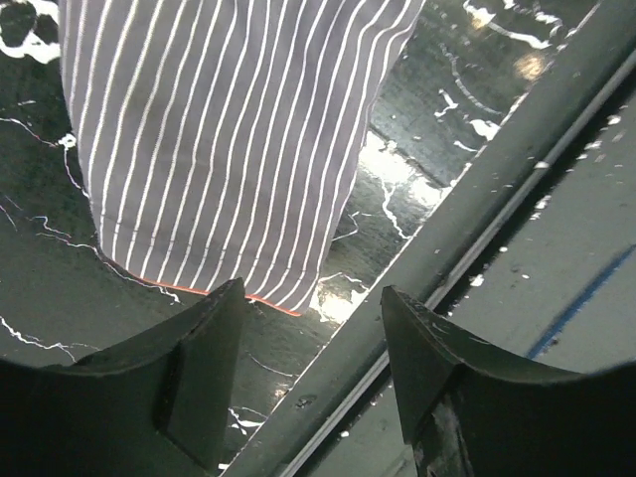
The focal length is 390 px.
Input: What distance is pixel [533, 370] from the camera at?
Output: around 6.8 centimetres
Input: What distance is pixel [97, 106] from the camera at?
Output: around 13.1 centimetres
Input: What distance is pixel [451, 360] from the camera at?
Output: around 7.7 centimetres
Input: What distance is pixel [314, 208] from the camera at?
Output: around 17.8 centimetres
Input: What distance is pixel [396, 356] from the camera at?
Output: around 12.6 centimetres
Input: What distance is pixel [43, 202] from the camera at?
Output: around 16.1 centimetres
